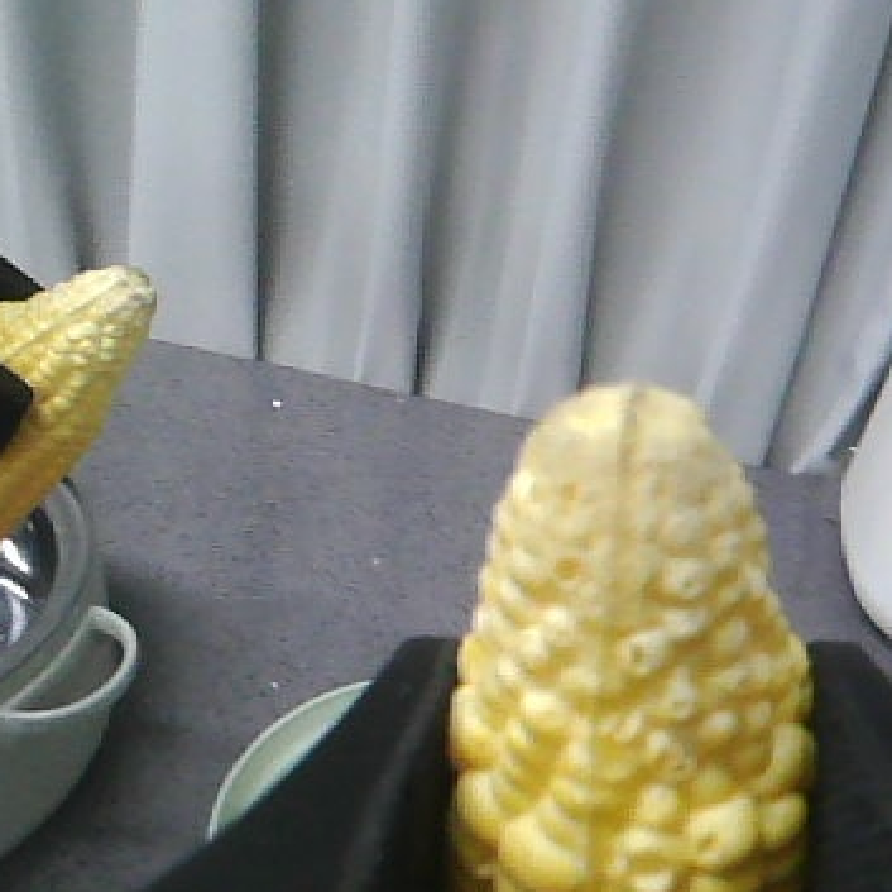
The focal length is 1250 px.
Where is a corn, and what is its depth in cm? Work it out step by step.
Position in the image: (632, 693)
Opposite edges: (453, 726), (804, 726)
Apparent span = 804 − 453 = 351 px
Real span ≈ 2.9 cm
Depth = focal length × real span ÷ apparent span = 1250 × 2.9 ÷ 351 = 10.3 cm
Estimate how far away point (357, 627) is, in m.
0.769
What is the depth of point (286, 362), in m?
0.968
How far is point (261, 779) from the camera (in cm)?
63.2
